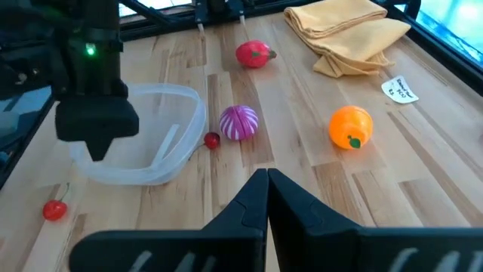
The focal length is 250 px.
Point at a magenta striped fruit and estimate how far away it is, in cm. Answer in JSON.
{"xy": [238, 119], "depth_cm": 34.8}
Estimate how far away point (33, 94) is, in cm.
50.9
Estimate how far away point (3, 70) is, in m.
0.186
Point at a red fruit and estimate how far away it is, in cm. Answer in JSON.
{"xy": [253, 53], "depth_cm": 46.1}
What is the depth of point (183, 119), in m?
0.406
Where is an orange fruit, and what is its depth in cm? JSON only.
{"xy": [351, 124], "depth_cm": 30.5}
